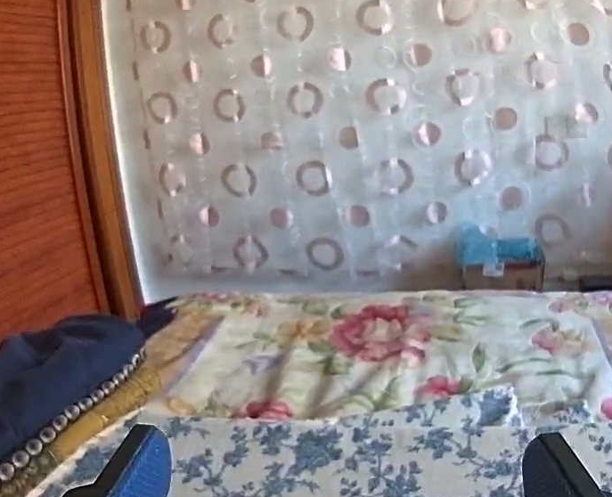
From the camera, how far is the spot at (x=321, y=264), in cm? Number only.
229.7
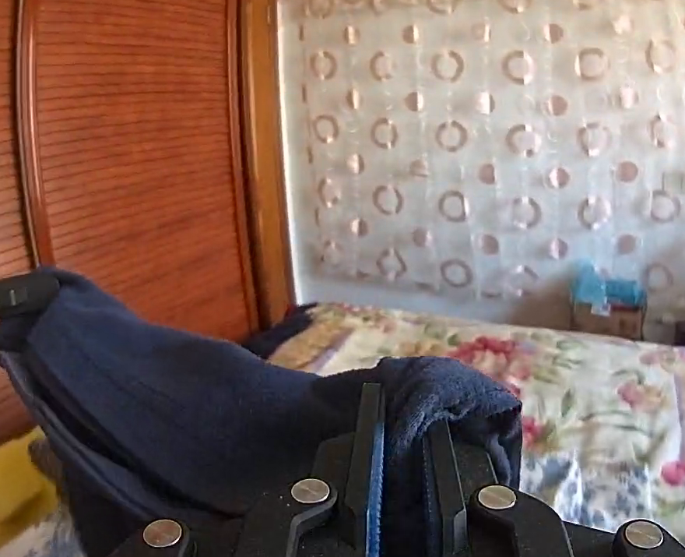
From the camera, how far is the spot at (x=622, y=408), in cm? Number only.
97.7
